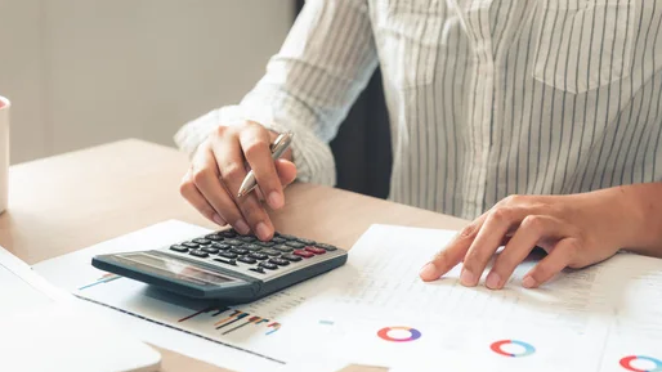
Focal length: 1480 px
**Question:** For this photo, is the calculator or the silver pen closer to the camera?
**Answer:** The calculator

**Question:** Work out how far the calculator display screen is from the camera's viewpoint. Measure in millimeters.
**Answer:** 1098 mm

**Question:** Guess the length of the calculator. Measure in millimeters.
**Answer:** 191 mm

